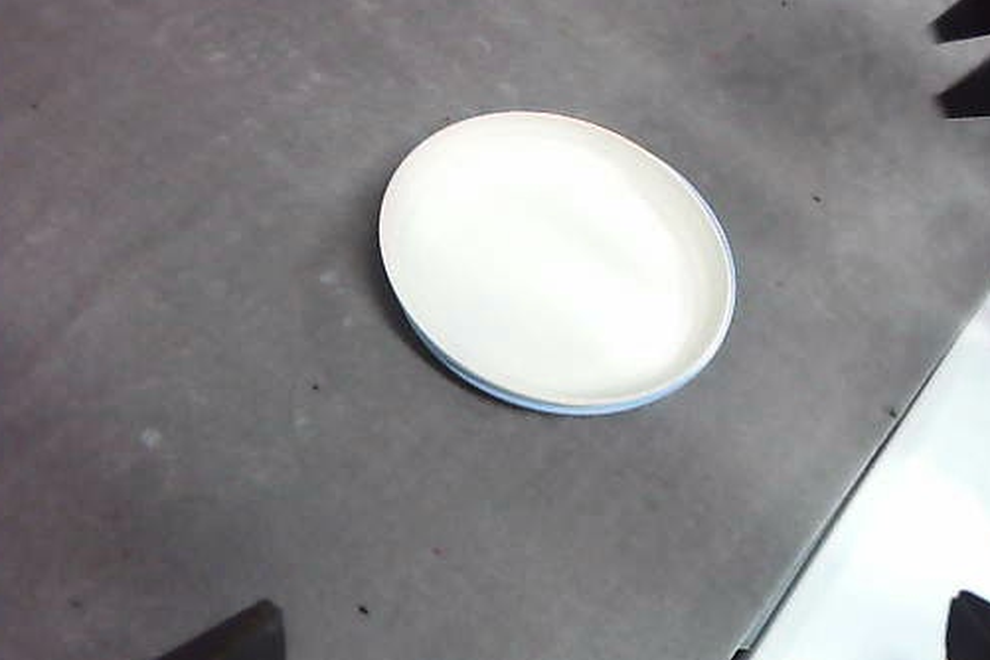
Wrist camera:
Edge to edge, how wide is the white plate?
8.3in
